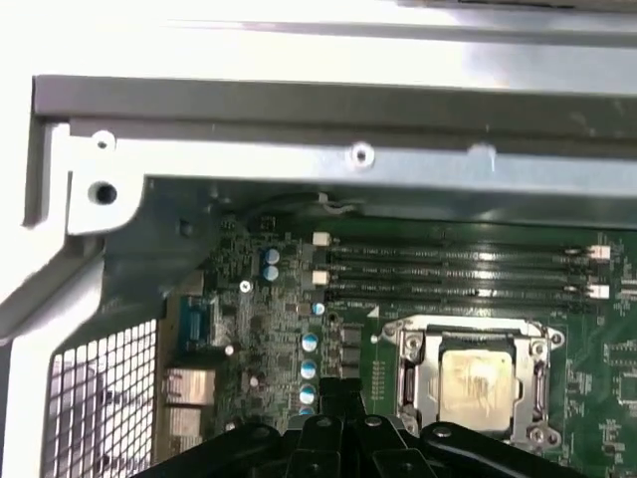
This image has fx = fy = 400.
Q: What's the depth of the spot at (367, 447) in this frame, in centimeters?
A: 10.0 cm.
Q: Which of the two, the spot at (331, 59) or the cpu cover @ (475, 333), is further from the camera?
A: The spot at (331, 59).
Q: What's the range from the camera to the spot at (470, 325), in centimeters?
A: 21.9 cm.
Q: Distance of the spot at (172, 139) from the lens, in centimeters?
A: 7.6 cm.
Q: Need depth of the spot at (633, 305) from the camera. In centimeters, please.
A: 22.0 cm.
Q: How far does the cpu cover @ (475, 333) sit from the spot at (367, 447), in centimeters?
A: 14.0 cm.
